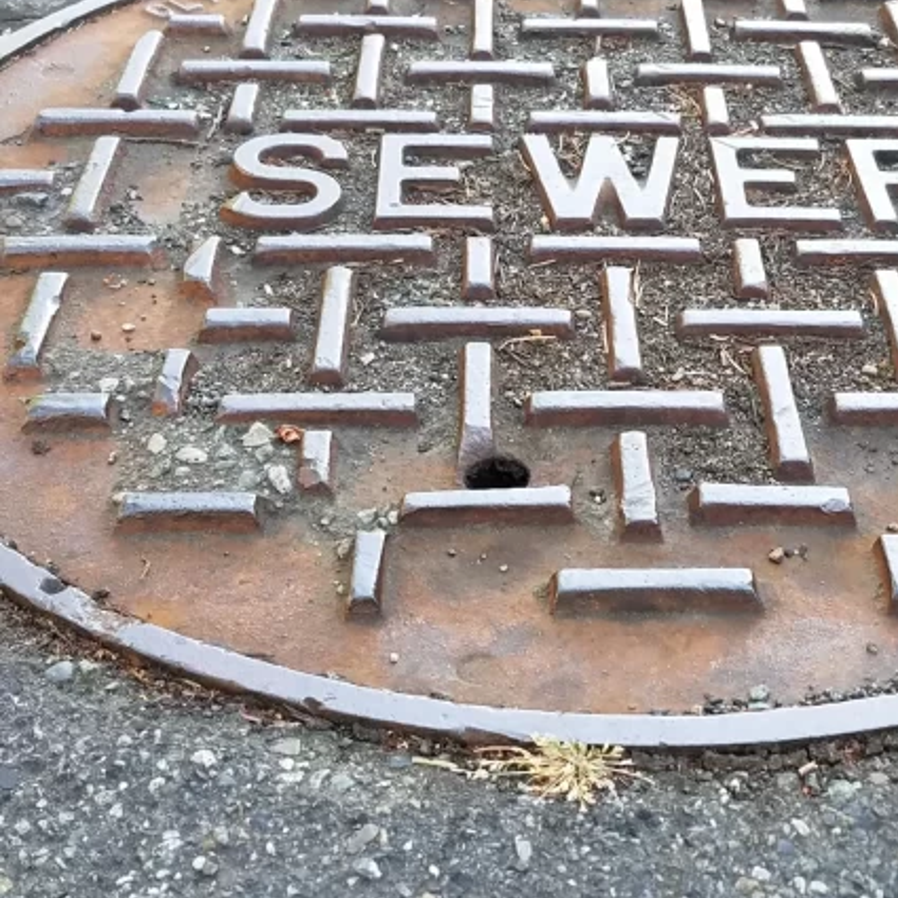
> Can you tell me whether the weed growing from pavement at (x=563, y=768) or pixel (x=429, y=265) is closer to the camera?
the weed growing from pavement at (x=563, y=768)
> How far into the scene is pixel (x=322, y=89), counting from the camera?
104.2 centimeters
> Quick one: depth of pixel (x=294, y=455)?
83.2 centimeters
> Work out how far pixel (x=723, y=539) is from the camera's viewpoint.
81.2 centimeters
